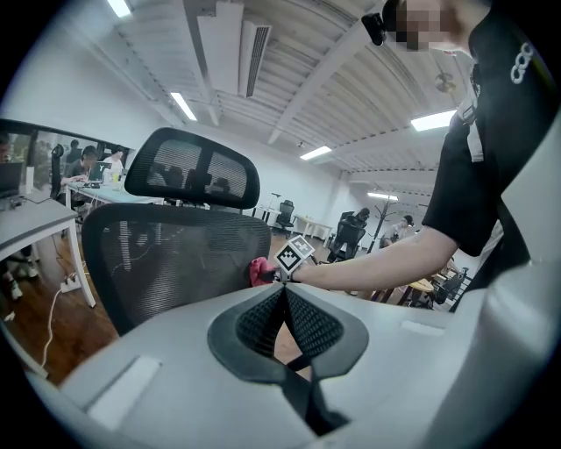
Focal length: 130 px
From the viewpoint of this photo, the spot at (x=226, y=110) is 268 cm away.
Comparing how far the spot at (x=282, y=152) and the spot at (x=164, y=174) are from the camera, the farther is the spot at (x=282, y=152).
The range from the camera to the spot at (x=262, y=134) is 346 cm.
The estimated distance from the spot at (x=367, y=199) to the spot at (x=402, y=200) is 122 cm.
In camera coordinates, the spot at (x=367, y=199) has a depth of 427 cm.
